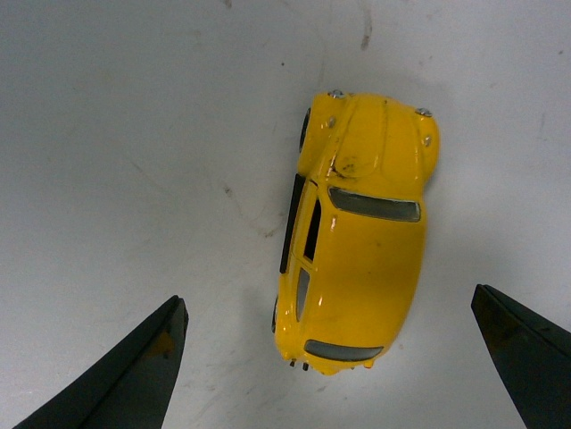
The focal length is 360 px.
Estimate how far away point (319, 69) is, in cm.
12.9
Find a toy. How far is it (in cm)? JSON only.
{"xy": [361, 241], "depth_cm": 9.8}
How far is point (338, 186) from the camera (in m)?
0.102
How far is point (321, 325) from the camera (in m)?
0.102
